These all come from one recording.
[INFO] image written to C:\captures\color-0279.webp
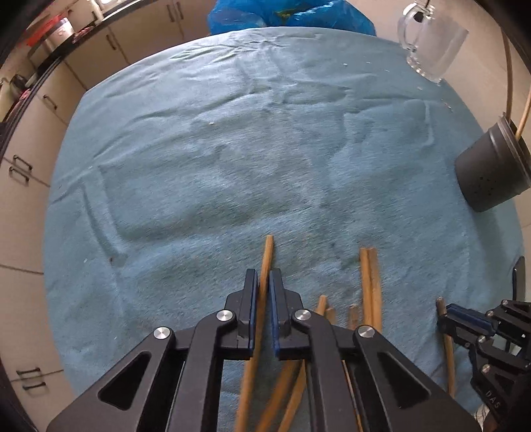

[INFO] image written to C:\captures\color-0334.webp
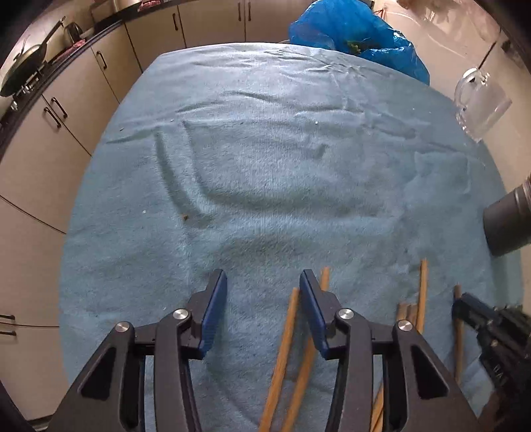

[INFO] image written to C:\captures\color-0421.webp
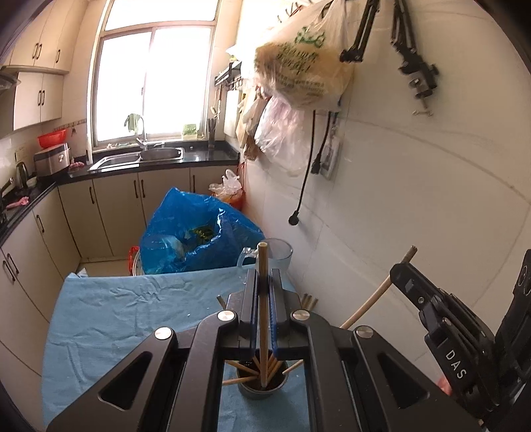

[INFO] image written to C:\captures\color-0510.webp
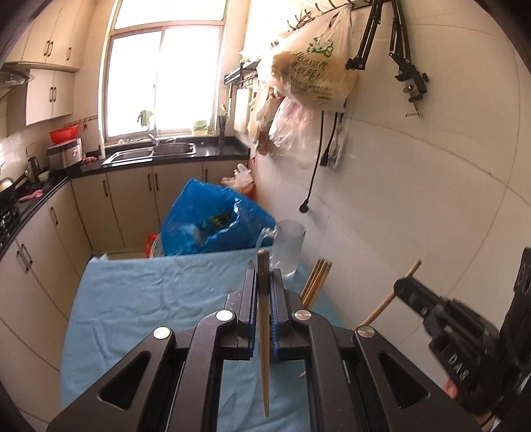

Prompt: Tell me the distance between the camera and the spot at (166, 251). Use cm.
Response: 70.2 centimetres

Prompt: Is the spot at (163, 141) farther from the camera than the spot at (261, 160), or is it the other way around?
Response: The spot at (163, 141)

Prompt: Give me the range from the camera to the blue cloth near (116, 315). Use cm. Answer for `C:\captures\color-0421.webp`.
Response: 36.3 centimetres

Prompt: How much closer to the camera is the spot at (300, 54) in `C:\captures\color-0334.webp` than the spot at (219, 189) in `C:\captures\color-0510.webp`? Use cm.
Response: 59.3 centimetres

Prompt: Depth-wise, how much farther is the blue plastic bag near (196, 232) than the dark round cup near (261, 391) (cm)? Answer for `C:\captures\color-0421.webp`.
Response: 58.2 centimetres

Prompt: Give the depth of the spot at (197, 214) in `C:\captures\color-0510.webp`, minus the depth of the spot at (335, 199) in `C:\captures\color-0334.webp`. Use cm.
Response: 66.9 centimetres

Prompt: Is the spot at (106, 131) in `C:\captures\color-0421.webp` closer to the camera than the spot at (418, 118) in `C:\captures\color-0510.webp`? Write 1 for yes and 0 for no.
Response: 0

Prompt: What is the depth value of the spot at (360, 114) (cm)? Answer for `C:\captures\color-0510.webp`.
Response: 45.3 centimetres

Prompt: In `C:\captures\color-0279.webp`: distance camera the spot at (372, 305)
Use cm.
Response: 11.8 centimetres

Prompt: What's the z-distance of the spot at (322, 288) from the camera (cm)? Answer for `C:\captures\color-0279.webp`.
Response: 12.5 centimetres

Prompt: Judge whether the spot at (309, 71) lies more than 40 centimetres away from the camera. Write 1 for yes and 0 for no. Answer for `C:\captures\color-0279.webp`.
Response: 0

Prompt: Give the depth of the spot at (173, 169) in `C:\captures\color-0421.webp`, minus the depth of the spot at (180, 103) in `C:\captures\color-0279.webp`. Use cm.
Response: 106.0 centimetres

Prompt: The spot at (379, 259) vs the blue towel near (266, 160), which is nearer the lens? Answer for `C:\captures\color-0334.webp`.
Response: The spot at (379, 259)

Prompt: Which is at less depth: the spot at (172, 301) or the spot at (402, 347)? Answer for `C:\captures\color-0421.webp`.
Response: The spot at (402, 347)

